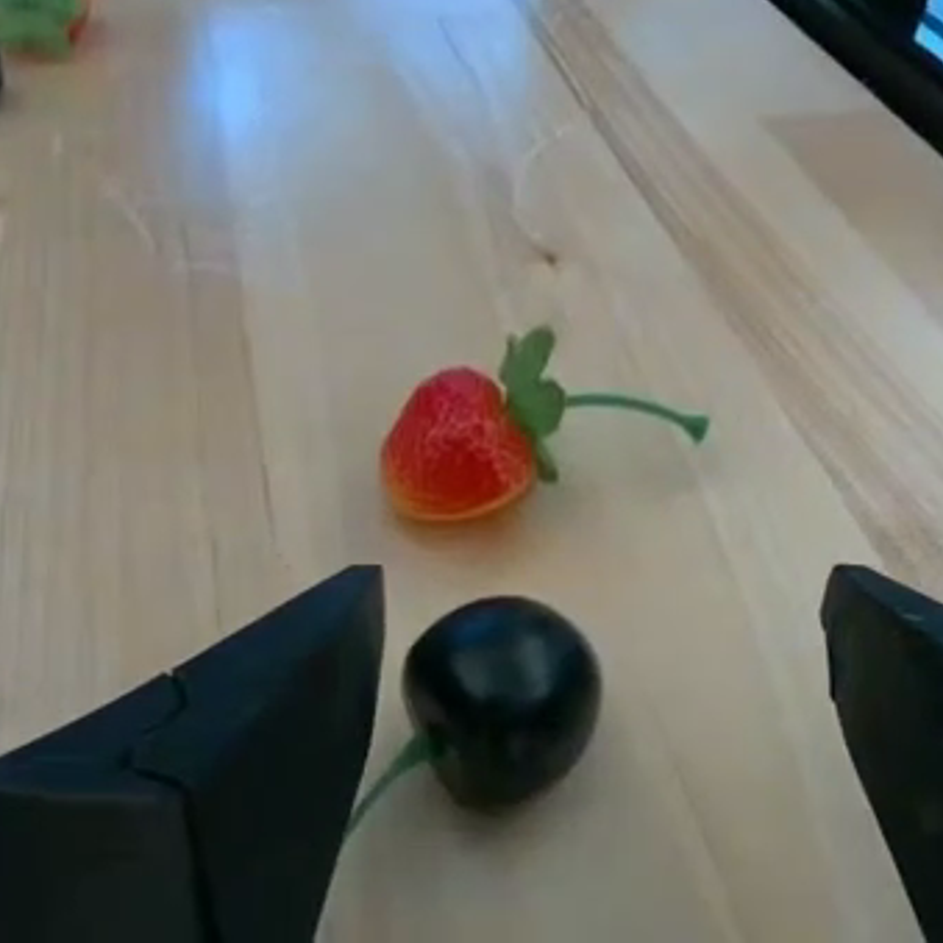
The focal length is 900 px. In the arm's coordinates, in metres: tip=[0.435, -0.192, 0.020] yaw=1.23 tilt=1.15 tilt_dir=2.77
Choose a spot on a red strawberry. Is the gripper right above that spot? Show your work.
Red strawberry: pixel (468, 457)
Where the gripper would land: (600, 655)
Offset right in the picture ≈ -0.018 m
Offset up in the picture ≈ 0.034 m
Picture right, in the arm's axes = (cos(yaw), sin(yaw)) = (cos(1.23), sin(1.23)) = (0.334, 0.942)
Picture up, in the arm's axes = (-sin(yaw), cos(yaw)) = (-0.942, 0.334)
Move = offset right * picture right + offset up * picture up = -0.018 * (0.334, 0.942) + 0.034 * (-0.942, 0.334) = (-0.038, -0.006) m
New position = tip + move = (0.435, -0.192) + (-0.038, -0.006) = (0.397, -0.198) m
Length of the move = sqrt((-0.038)^2 + (-0.006)^2) = 0.038 m
Lined up (within 0.02 m)? 0.038 >= 0.02, so no
